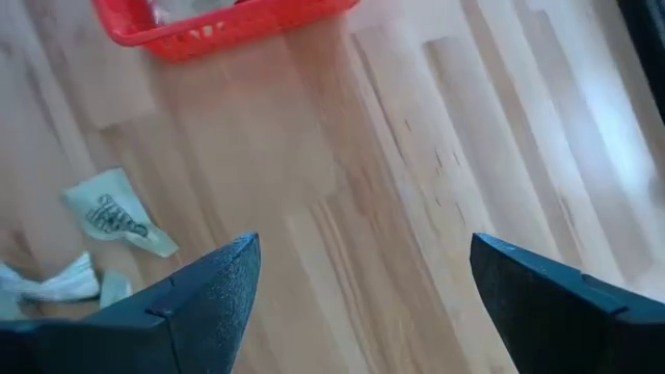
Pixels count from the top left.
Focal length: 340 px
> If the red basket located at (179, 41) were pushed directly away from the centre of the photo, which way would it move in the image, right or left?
left
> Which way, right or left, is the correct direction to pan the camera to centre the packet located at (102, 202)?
left
